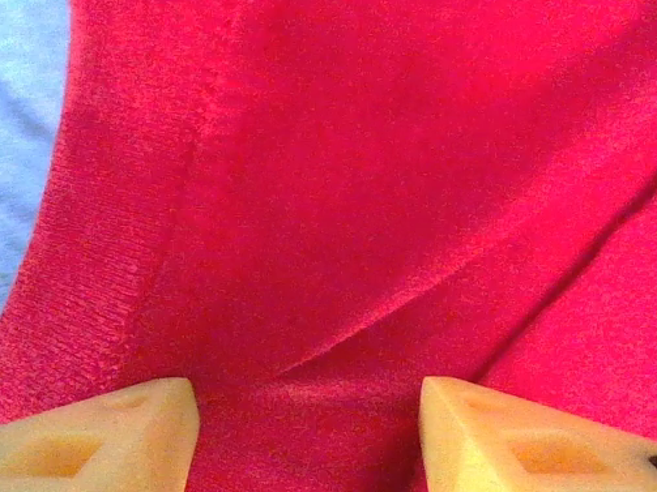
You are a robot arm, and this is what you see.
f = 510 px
- the red cloth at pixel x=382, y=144 horizontal side vs hand: right
- axial distance tip to the red cloth: 1.7 cm
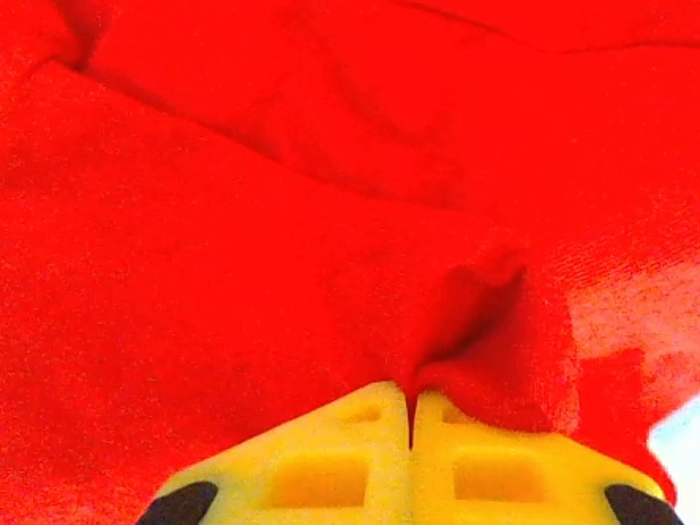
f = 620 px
- the red cloth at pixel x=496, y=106 horizontal side vs hand: right
- axial distance tip to the red cloth: 5.8 cm
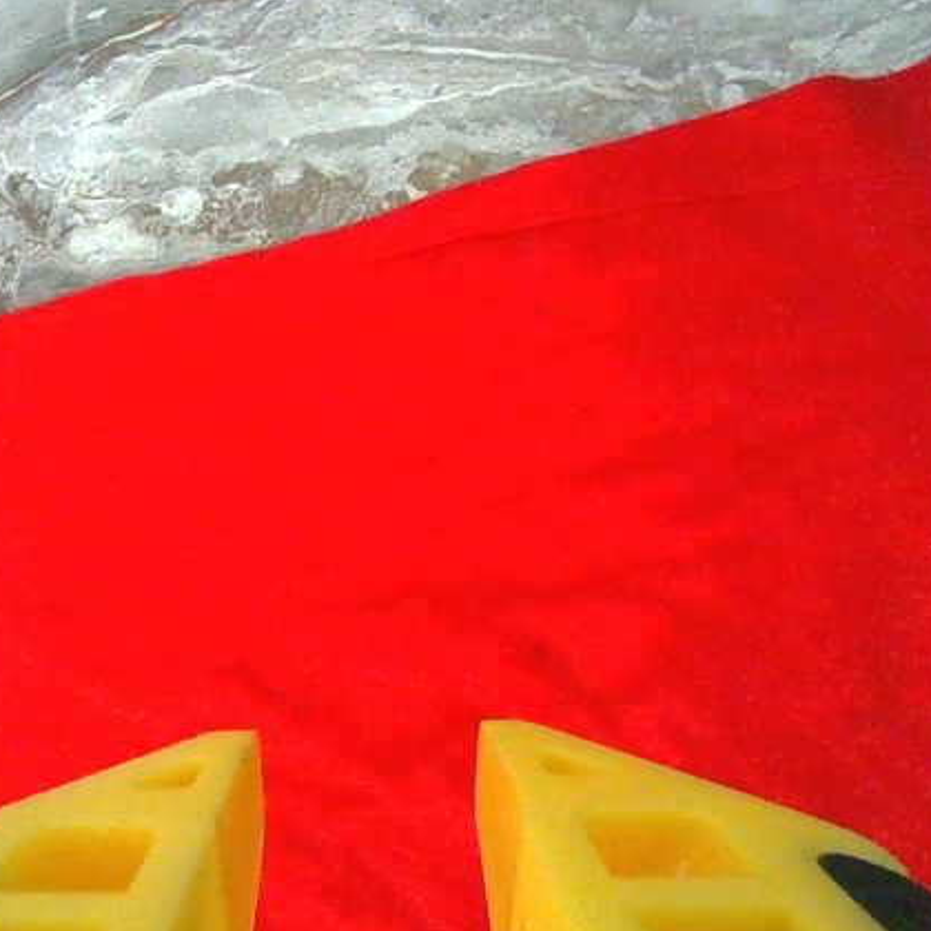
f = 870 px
- the red cloth at pixel x=650, y=444 horizontal side vs hand: right
- axial distance tip to the red cloth at pixel x=650, y=444: 12.5 cm
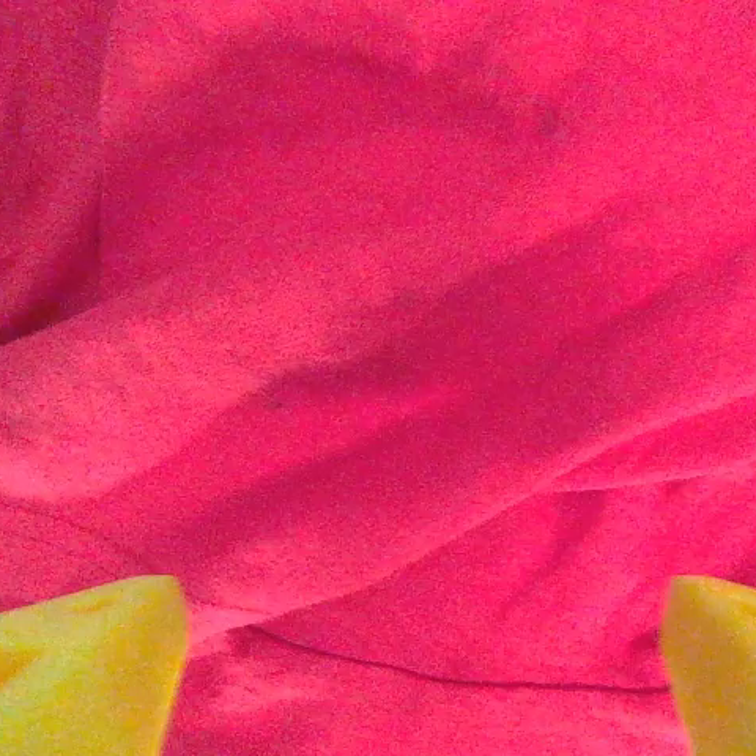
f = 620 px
- axial distance tip to the red cloth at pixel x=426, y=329: 5.6 cm
